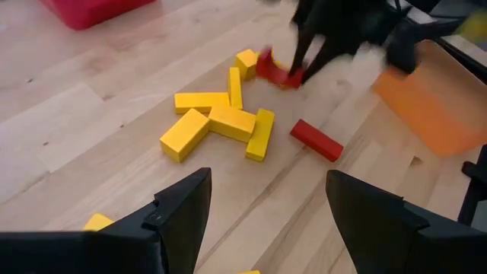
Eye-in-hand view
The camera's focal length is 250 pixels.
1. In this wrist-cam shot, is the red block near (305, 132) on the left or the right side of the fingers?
It's right for the red block near (305, 132).
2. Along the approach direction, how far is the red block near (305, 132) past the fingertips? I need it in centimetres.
About 23.8 centimetres, forward only.
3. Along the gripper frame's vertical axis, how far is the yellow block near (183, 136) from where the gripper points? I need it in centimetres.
It's 4.4 centimetres down.
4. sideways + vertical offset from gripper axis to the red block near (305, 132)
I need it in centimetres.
Shift 7.4 centimetres to the right and 5.6 centimetres down.
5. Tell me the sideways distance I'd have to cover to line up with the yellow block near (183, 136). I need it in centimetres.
Maybe 8.6 centimetres to the left.
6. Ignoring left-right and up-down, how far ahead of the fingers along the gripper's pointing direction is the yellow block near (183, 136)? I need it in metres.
0.185 metres.
